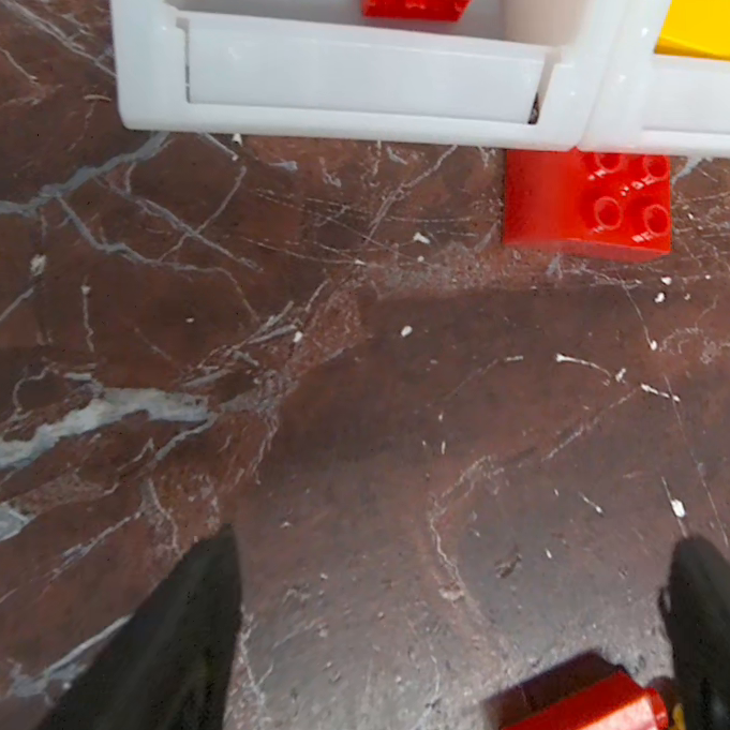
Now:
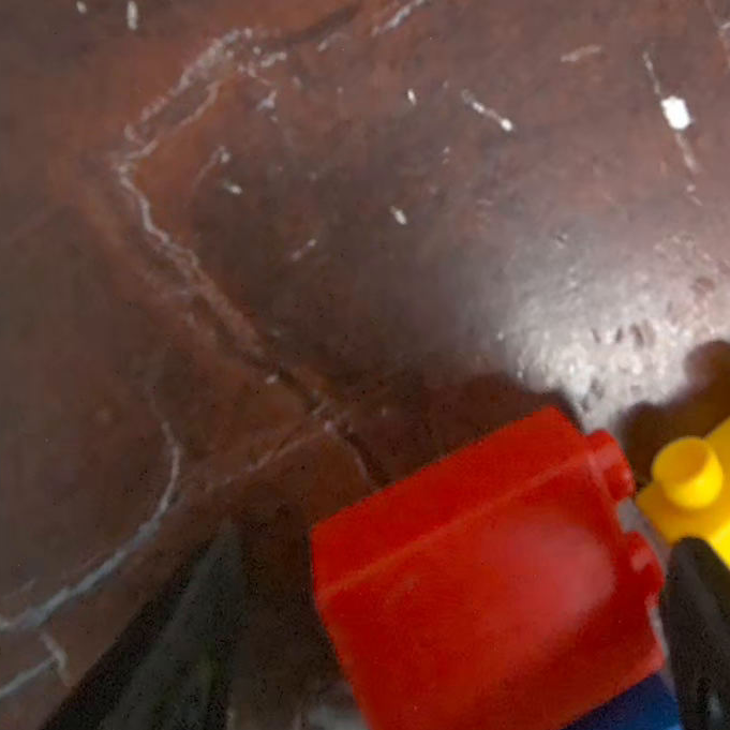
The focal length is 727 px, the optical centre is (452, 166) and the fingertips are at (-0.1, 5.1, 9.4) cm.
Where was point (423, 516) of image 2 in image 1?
[560, 728]
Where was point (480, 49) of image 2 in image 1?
[587, 471]
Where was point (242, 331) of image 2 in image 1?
[475, 612]
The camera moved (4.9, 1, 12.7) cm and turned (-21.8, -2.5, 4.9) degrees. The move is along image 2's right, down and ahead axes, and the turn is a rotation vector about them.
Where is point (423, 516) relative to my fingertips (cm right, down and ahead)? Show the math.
Same point in image 1: (560, 728)
Lens distortion: small
Corrected for the turn = (560, 728) rotated by (21.8, 2.5, -4.9) degrees = (600, 366)
Disparity in x = 600 - 423 = 177 px
Pixels from centre = 600 - 452 = 148 px
Depth = (focal length · move right - pixels from centre · move ahead) / disparity = (727 · 4.9 - 148 · 12.7) / 177 = (3562.3 - 1879.6) / 177 = 1682.7 / 177 = 9.5 cm
Right of the camera ≈ -0.4 cm
Down from the camera ≈ 4.3 cm
Offset = (right, down, depth) - fingertips = (-0.4, 4.3, 9.5) - (-0.1, 5.1, 9.4) = (-0.3, -0.8, 0.1) cm
Between the fingers? yes
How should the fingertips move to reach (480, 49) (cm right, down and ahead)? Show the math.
Same point in image 1: (587, 471)
Lens distortion: small
Corrected for the turn = (587, 471) rotated by (21.8, 2.5, -4.9) degrees = (621, 167)
Disparity in x = 621 - 480 = 141 px
Pixels from centre = 621 - 452 = 169 px
Depth = (focal length · move right - pixels from centre · move ahead) / disparity = (727 · 4.9 - 169 · 12.7) / 141 = (3562.3 - 2146.3) / 141 = 1416 / 141 = 10.0 cm
Right of the camera = (x - centre x) · depth / focal length = (480 - 452) · 10.0 / 727 = 0.4 cm
Down from the camera = (y - centre y) · depth / focal length = (49 - 166) · 10.0 / 727 = -1.6 cm
Offset = (right, down, depth) - fingertips = (0.4, -1.6, 10.0) - (-0.1, 5.1, 9.4) = (0.5, -6.7, 0.6) cm
Between the fingers? no
